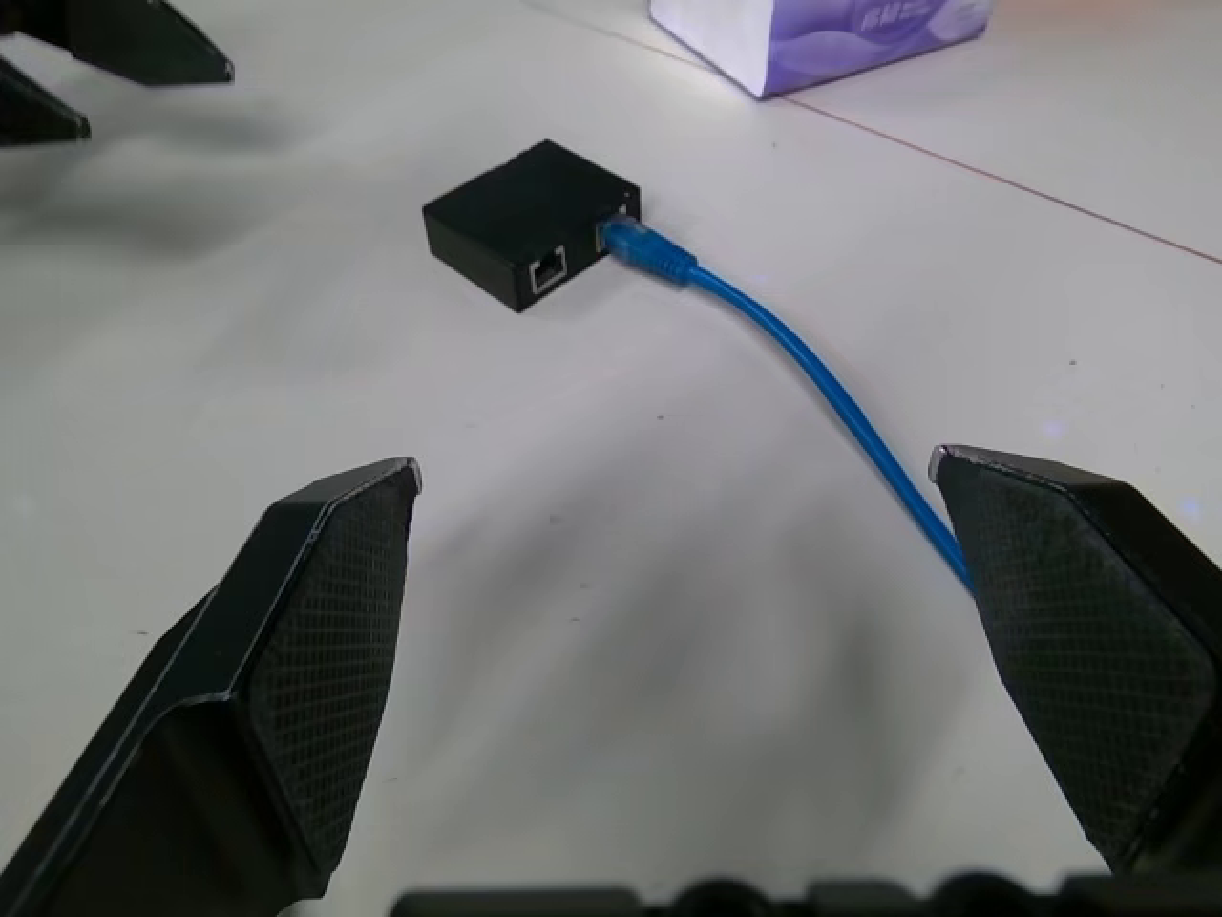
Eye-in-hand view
For the matte black box, the width is 2.3 inches.
The distance from the camera to the matte black box is 8.9 inches.
